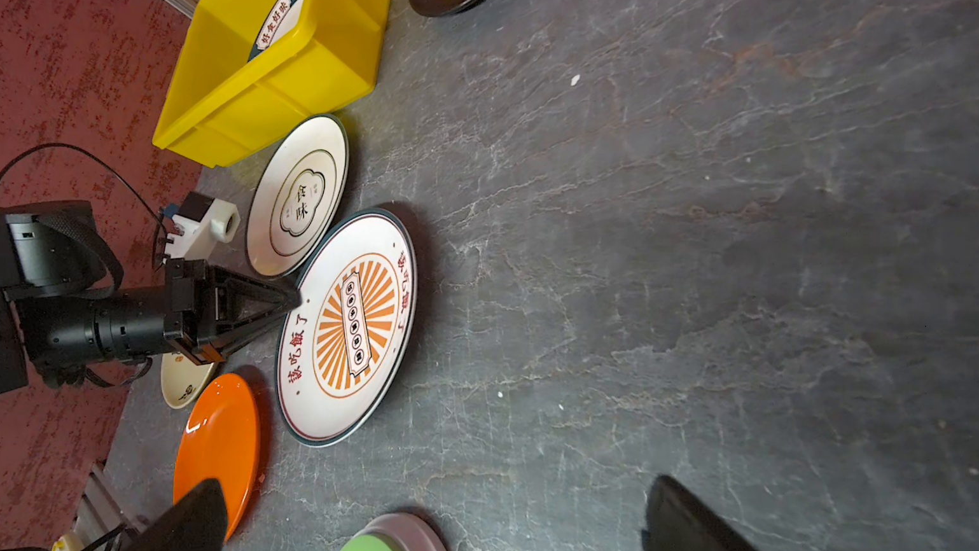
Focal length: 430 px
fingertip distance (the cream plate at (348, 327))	27 centimeters.
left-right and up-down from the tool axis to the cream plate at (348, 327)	Left by 6 centimeters / down by 12 centimeters.
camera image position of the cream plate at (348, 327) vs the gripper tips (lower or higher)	Higher.
